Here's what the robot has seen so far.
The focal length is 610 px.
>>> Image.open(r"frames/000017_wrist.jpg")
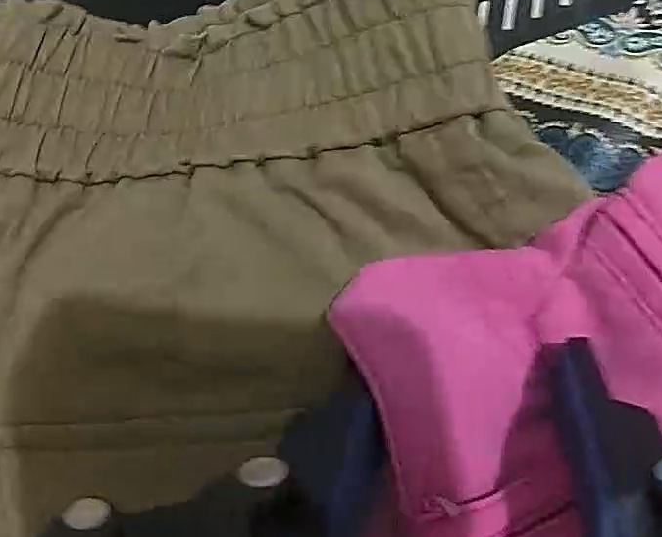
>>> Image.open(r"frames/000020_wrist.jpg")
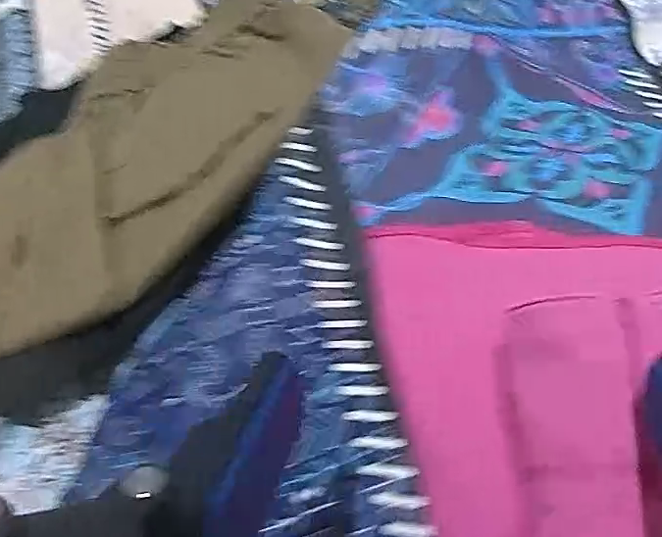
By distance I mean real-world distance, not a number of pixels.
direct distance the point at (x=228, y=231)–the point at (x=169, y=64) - 153 mm
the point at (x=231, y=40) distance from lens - 381 mm
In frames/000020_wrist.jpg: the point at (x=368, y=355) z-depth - 205 mm
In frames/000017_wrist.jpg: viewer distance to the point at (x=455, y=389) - 96 mm
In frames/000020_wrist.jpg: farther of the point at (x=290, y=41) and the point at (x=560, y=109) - The point at (x=290, y=41)
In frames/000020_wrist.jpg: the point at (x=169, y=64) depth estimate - 393 mm
